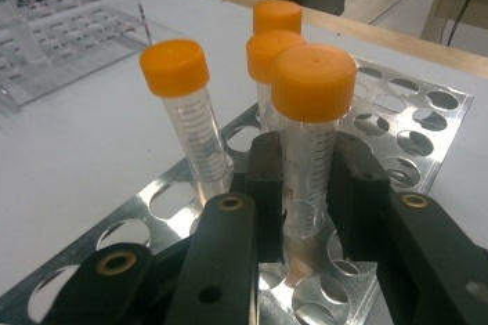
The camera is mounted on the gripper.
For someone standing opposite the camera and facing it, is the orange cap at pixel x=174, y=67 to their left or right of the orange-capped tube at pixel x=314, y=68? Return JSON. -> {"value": "right"}
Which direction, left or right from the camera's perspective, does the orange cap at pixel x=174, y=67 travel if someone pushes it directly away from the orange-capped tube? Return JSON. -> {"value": "left"}
